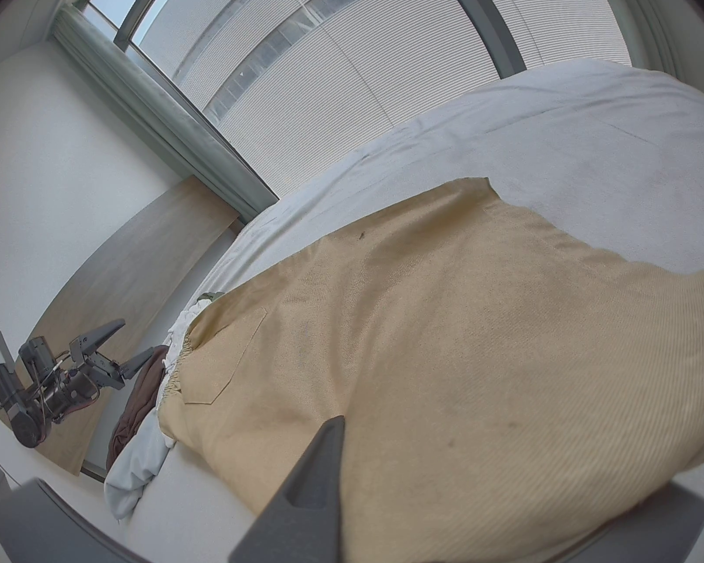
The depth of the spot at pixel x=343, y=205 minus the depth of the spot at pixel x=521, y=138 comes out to 191 millimetres.
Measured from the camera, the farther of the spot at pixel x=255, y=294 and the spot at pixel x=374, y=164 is the spot at pixel x=374, y=164.
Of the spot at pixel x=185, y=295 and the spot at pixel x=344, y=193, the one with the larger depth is the spot at pixel x=185, y=295.
